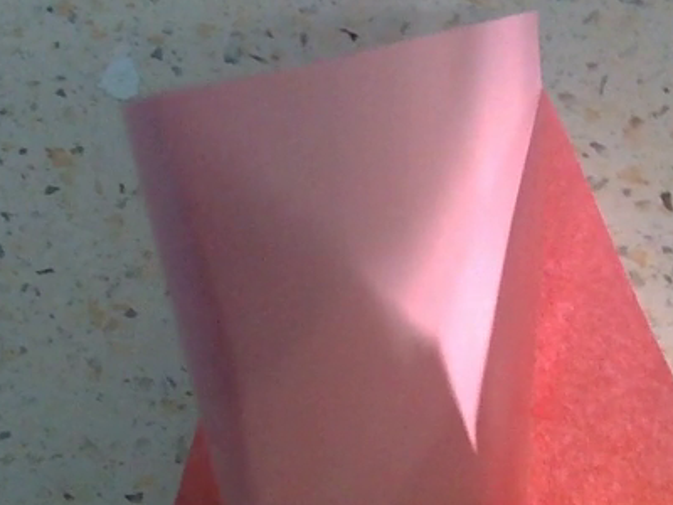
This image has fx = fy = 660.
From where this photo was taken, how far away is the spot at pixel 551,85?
The depth is 11.8 cm.
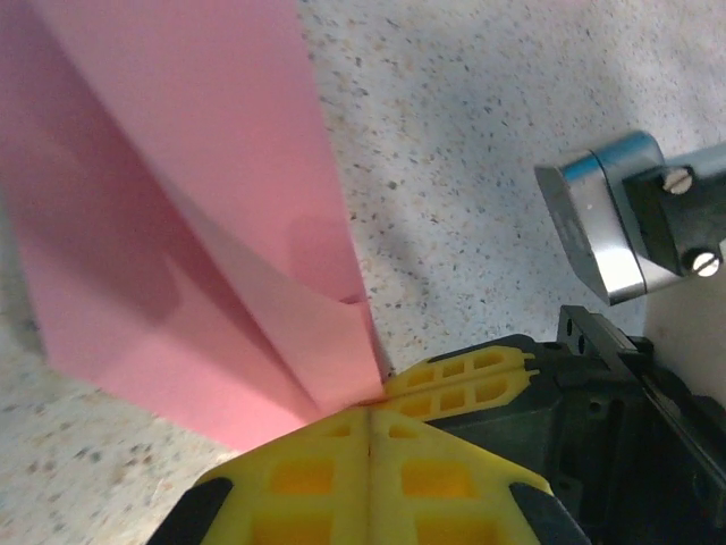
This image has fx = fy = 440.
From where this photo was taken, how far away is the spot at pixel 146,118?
The depth is 12.6 cm.
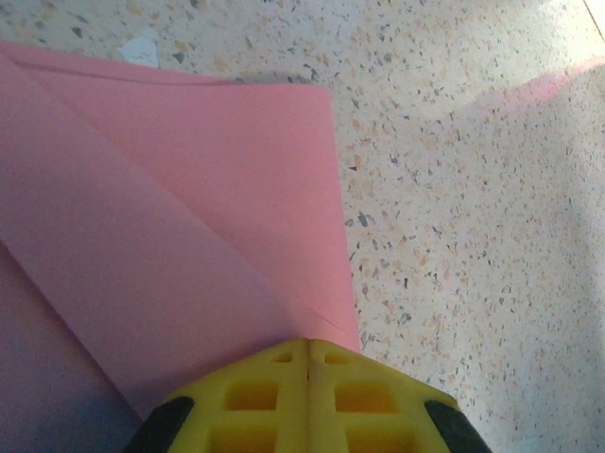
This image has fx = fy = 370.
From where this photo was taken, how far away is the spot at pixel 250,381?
The depth is 7.1 cm.
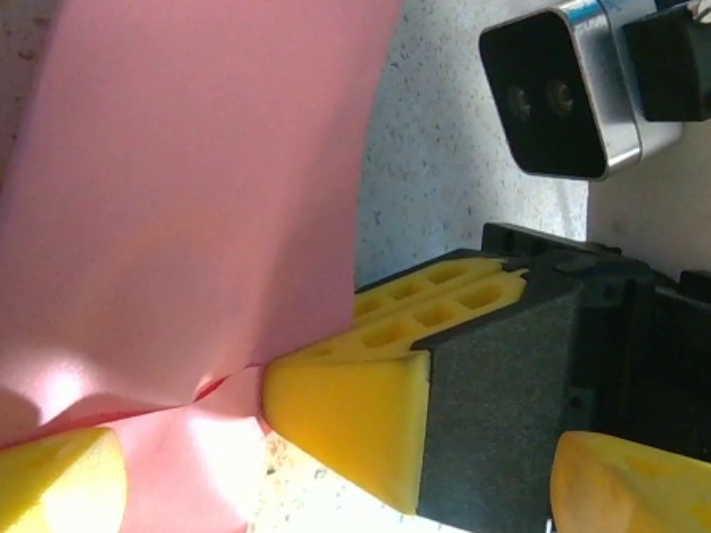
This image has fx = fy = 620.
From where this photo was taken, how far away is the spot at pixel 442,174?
The depth is 24.3 cm.
